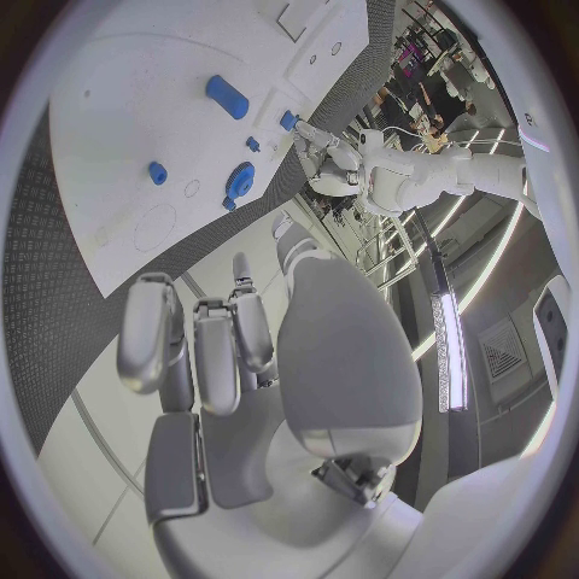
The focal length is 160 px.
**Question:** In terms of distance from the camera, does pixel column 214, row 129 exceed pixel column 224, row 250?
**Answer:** Nope.

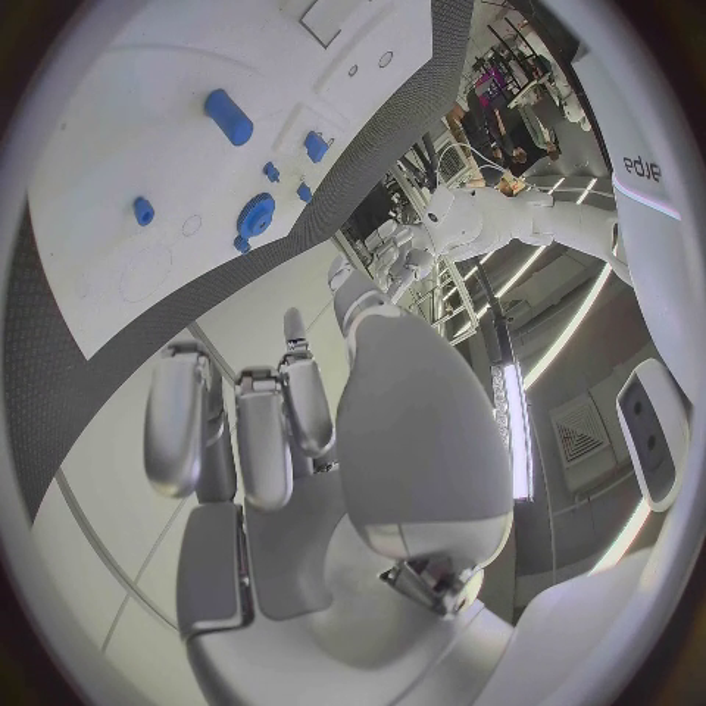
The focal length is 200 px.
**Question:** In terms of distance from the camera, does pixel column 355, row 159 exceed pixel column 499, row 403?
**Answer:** Nope.

